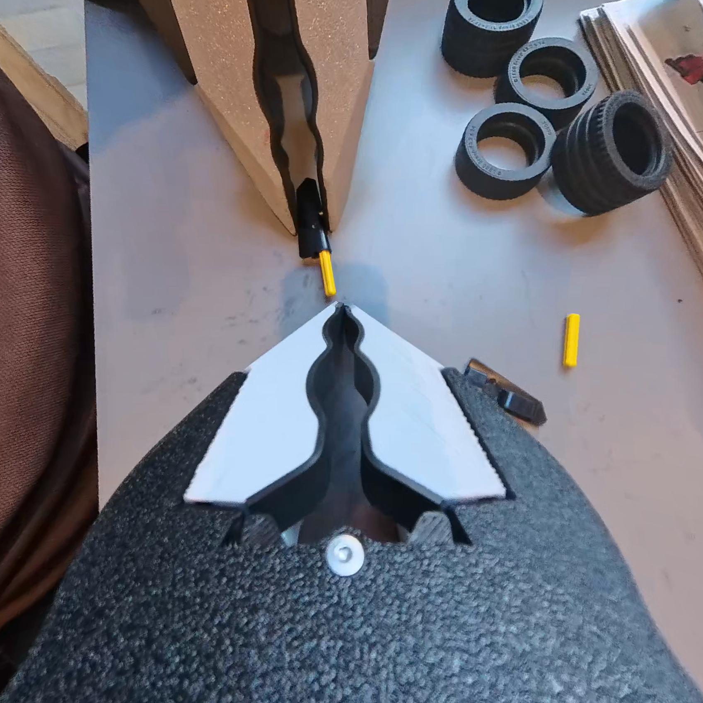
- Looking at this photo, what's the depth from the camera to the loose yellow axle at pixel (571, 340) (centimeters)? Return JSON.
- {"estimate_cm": 14.5}
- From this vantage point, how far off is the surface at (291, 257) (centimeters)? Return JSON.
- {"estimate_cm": 15.9}
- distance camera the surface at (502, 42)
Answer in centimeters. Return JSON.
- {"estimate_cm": 15.4}
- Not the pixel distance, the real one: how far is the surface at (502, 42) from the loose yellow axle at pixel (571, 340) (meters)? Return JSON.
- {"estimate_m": 0.144}
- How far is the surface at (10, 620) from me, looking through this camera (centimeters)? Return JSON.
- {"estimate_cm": 19.1}
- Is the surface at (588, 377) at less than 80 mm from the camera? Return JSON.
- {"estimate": false}
